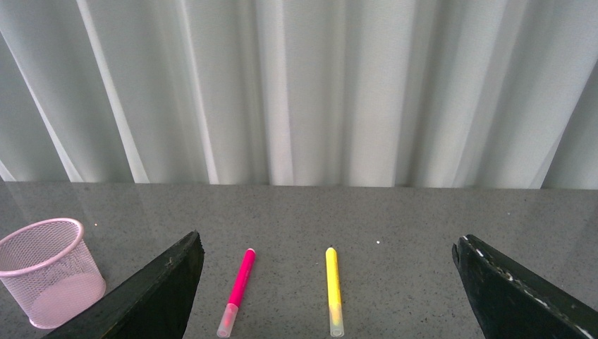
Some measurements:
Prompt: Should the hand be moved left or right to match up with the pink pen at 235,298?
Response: left

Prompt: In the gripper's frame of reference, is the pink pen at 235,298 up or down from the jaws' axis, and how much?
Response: down 0.265 m

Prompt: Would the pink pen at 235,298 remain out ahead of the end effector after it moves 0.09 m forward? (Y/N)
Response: Y

